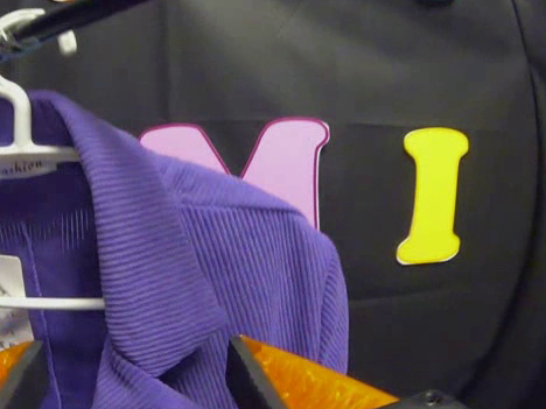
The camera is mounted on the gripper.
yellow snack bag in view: 0.
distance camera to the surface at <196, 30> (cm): 65.3
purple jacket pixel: <142, 305>
